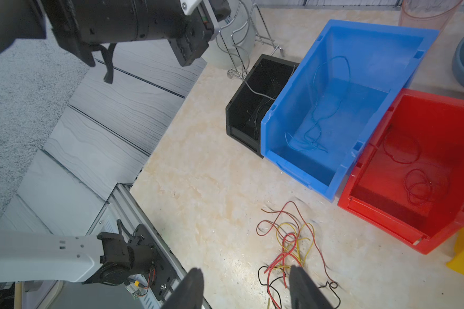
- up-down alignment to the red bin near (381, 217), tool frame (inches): 3 down
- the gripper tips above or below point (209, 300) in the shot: above
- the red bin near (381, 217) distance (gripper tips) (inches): 10
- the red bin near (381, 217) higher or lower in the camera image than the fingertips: higher
